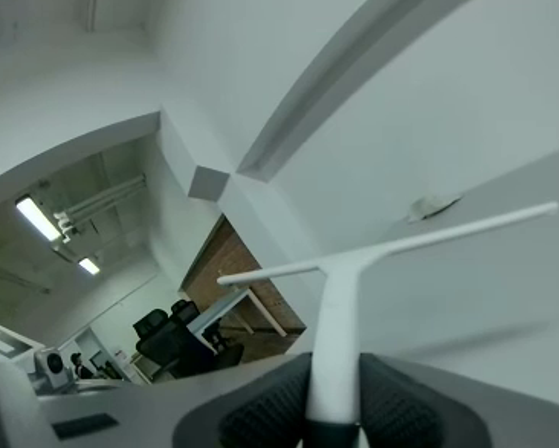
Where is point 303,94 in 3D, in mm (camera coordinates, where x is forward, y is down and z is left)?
(1005, -605, -88)

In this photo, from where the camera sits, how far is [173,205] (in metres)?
2.917

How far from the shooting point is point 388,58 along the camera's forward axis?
70.9 centimetres

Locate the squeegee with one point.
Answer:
(338, 306)

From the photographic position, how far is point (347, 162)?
104.8 cm

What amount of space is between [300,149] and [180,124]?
0.814m

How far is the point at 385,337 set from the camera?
1.159ft

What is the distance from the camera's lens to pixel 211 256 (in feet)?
10.198

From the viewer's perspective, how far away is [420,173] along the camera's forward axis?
0.808 meters

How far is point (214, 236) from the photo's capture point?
270.2 centimetres

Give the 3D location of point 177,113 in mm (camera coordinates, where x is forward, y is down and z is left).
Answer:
(1463, -716, 688)

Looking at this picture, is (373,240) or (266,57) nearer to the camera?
(266,57)

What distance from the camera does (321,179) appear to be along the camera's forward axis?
47.86 inches

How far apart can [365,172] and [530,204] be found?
71.5 cm

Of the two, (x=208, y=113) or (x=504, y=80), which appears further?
(x=208, y=113)

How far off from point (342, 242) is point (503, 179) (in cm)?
89.2

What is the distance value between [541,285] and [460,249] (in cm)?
24.1

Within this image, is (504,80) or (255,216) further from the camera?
(255,216)
